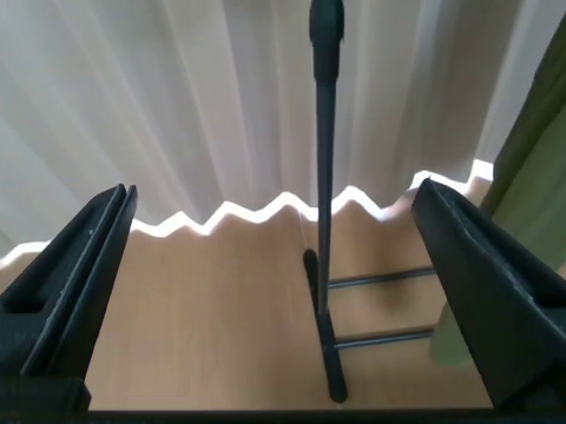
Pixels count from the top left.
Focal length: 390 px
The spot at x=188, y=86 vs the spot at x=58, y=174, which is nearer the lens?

the spot at x=188, y=86

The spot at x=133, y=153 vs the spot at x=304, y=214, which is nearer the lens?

the spot at x=133, y=153

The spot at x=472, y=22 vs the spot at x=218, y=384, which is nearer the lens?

the spot at x=472, y=22

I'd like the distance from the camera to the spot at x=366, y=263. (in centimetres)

roughly 102.7 cm

